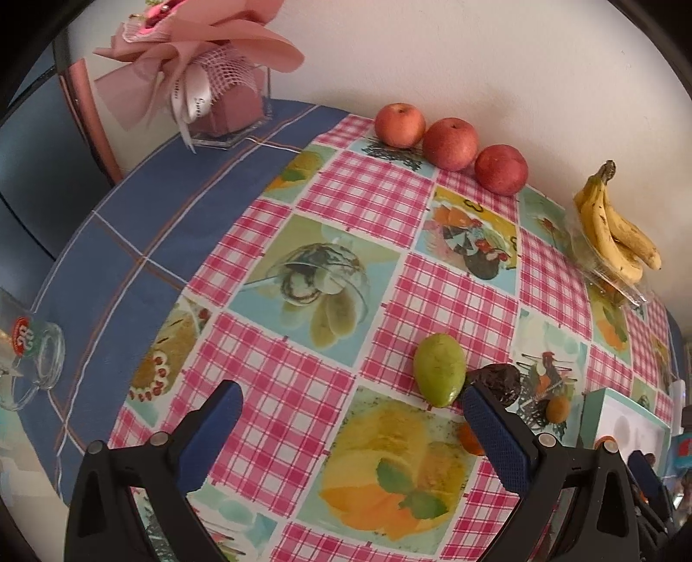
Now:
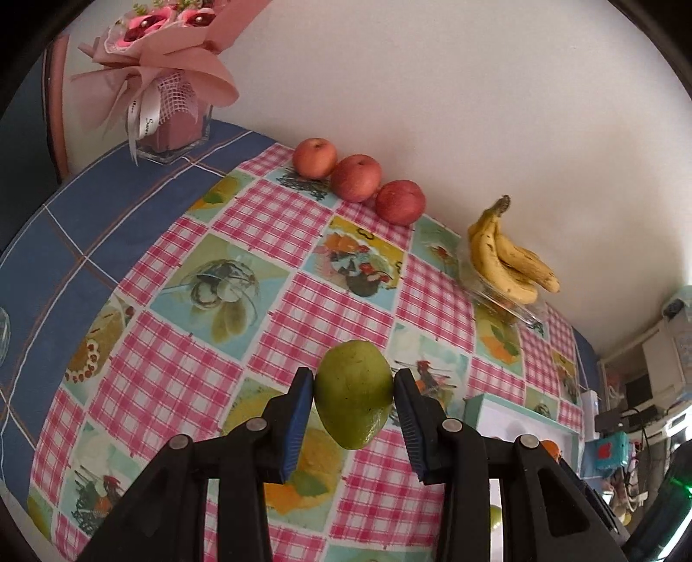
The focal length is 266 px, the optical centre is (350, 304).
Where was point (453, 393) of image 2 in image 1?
[574, 388]
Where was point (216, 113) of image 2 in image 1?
[274, 90]
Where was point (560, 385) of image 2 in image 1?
[658, 373]
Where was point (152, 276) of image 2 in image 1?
[229, 271]
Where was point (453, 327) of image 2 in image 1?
[572, 311]
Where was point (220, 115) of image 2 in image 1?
[279, 93]
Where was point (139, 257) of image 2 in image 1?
[210, 249]
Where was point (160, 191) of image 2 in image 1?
[227, 175]
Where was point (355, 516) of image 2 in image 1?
[470, 534]
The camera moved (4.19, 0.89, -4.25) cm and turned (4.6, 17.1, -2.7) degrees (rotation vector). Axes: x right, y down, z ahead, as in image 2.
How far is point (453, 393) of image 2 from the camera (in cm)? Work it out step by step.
Match in image 1: (574, 388)
Lens distortion: too large to triangulate
Estimated depth ≈ 29.2 cm
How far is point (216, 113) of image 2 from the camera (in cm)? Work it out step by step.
Match in image 1: (274, 90)
Lens distortion: too large to triangulate
Estimated depth ≈ 39.6 cm
